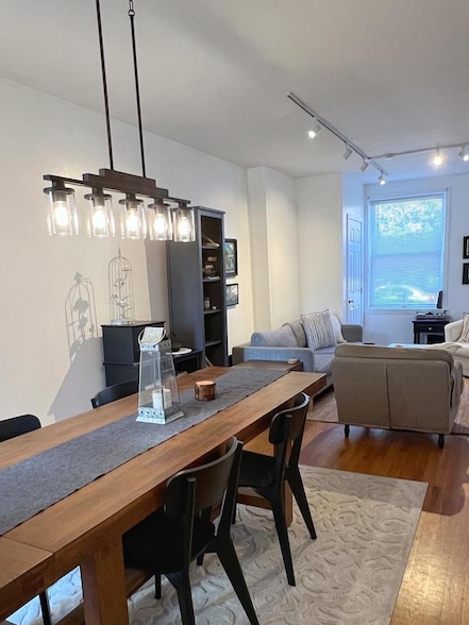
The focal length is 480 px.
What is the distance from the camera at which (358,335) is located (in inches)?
268

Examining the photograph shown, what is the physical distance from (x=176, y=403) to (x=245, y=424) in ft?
1.24

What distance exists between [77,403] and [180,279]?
153cm

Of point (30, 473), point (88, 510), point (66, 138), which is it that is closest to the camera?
point (88, 510)

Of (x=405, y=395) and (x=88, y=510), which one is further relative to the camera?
(x=405, y=395)

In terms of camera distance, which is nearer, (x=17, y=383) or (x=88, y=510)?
(x=88, y=510)

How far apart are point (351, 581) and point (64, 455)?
1434mm

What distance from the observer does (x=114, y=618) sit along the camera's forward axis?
138 cm

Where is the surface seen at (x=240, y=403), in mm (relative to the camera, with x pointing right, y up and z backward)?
(31, -450, -2323)

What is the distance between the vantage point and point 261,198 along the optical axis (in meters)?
6.30

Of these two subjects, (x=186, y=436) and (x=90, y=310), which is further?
(x=90, y=310)

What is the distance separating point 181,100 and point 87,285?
1.57 m

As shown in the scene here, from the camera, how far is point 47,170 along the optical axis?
11.7 feet

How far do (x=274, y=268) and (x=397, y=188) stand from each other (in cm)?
279

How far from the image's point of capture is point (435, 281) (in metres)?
7.69

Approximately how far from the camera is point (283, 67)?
3.32m

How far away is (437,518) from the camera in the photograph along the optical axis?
105 inches

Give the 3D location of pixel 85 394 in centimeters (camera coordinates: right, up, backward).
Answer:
(-118, -66, -380)

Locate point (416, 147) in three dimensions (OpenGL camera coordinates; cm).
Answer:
(205, 183, -565)

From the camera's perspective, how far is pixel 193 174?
5.23m

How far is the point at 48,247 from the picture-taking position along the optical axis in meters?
3.53

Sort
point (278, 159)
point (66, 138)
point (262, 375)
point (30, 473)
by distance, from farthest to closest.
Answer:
point (278, 159) > point (66, 138) > point (262, 375) > point (30, 473)

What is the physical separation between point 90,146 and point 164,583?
3209mm
